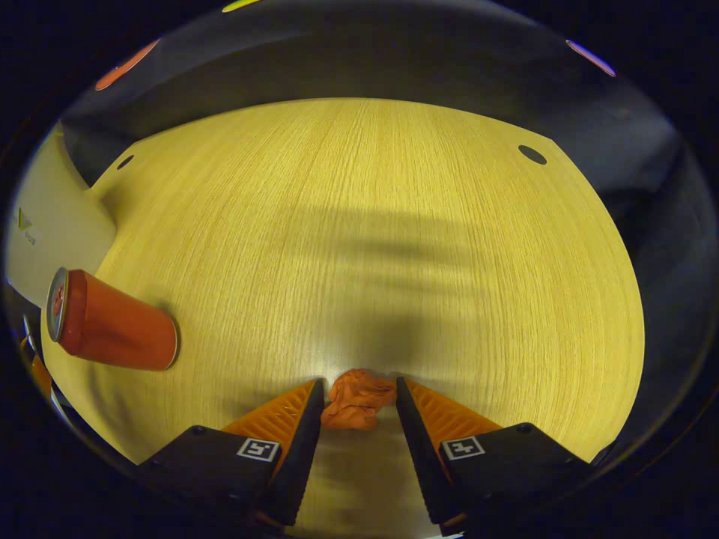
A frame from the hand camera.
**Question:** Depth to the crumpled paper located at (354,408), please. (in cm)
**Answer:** 11.3cm

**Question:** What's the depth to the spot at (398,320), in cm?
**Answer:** 15.5cm

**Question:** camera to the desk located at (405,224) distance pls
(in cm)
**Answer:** 18.9cm

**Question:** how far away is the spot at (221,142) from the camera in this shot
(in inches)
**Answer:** 10.1in

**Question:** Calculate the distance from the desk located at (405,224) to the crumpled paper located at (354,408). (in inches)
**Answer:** 6.0in

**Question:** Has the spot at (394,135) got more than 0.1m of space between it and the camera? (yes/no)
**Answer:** yes

